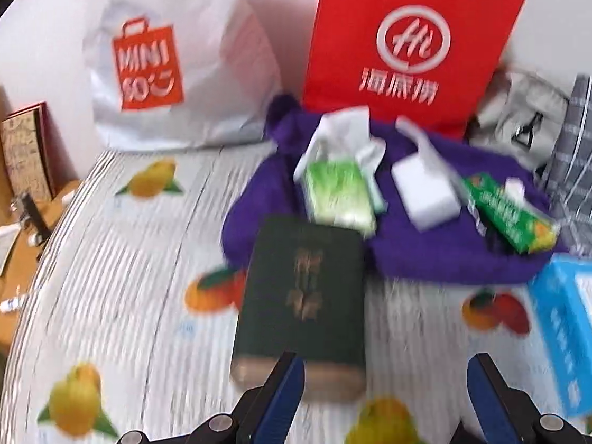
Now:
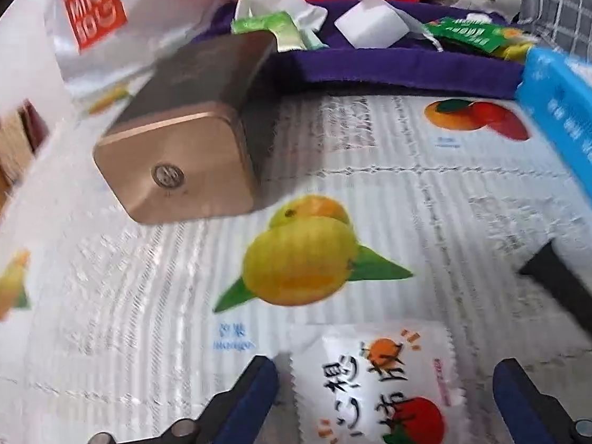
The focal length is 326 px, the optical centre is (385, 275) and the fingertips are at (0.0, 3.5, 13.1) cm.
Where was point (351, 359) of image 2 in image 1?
out of view
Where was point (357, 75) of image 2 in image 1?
[419, 274]
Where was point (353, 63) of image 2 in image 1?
[418, 261]
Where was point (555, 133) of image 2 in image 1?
[548, 334]
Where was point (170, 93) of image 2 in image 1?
[296, 327]
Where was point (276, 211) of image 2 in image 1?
[362, 407]
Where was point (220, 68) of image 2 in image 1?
[338, 312]
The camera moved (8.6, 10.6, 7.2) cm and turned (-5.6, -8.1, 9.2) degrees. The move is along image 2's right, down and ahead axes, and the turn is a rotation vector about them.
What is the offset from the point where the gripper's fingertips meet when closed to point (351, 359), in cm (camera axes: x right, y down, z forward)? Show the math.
Match in image 1: out of view, so can't triangulate
Estimated depth: about 12.2 cm
Right of the camera = (x - centre x) * depth / focal length = (351 - 385) * 12.2 / 326 = -1.3 cm
Down from the camera = (y - centre y) * depth / focal length = (359 - 275) * 12.2 / 326 = 3.1 cm
From the fingertips = (right, down, depth) - fingertips = (-1.3, 3.1, 12.2) - (0.0, 3.5, 13.1) = (-1.3, -0.4, -0.9) cm
Would closing now pinch that exact spot? yes
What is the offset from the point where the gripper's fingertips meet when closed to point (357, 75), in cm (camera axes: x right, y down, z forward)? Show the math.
Match in image 1: (419, 274)
Lens distortion: too large to triangulate
Estimated depth: about 19.9 cm
Right of the camera: about -2.0 cm
Down from the camera: about -14.2 cm
From the fingertips = (right, down, depth) - fingertips = (-2.0, -14.2, 19.9) - (0.0, 3.5, 13.1) = (-2.0, -17.7, 6.8) cm
Would closing now pinch that exact spot? no
